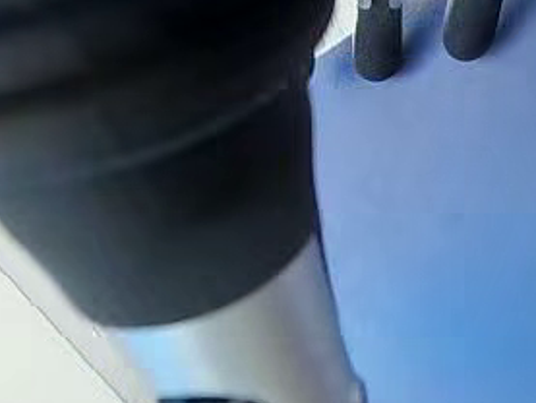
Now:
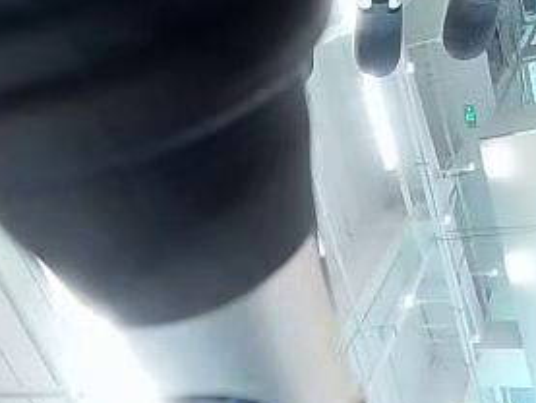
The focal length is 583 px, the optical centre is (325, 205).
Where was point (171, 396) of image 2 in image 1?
on the gripper
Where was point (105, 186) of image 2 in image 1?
on the gripper
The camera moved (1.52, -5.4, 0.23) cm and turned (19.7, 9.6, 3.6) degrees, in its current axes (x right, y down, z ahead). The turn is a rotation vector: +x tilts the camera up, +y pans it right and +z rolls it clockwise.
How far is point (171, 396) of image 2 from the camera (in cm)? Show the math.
Match in image 1: it moves with the camera, so can't triangulate
Depth by eye ~ 6.2 cm
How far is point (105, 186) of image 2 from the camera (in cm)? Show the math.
Match in image 1: it moves with the camera, so can't triangulate
Depth by eye ~ 5.0 cm
